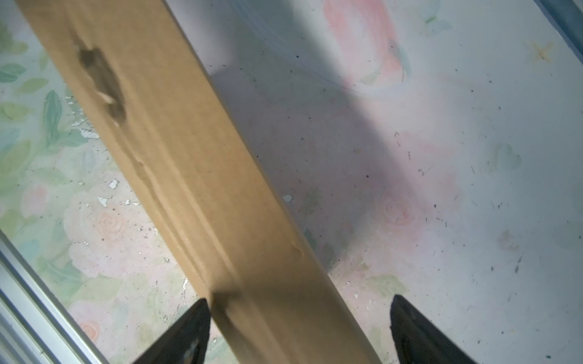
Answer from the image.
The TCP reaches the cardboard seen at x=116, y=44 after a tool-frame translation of 0.08 m left, 0.10 m up and 0.05 m forward.
